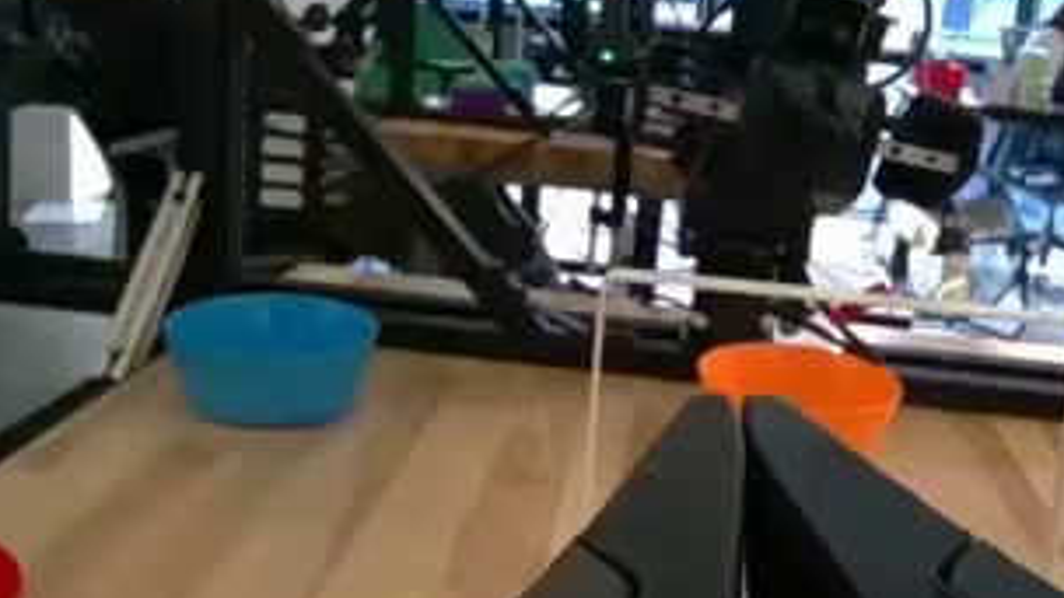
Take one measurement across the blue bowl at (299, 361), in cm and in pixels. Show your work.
Real size ≈ 9.9 cm
Edges: (176, 360), (365, 360)
Size in the image = 365 - 176 = 189 px
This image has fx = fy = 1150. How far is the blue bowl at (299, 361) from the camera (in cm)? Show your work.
Depth = focal length × real size / size in the image = 1150 × 9.9 / 189 = 60.2 cm
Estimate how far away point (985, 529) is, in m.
0.592
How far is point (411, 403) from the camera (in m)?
0.683
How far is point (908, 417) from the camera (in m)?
0.751
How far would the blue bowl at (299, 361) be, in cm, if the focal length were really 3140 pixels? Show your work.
Depth = focal length × real size / size in the image = 3140 × 9.9 / 189 = 164.5 cm
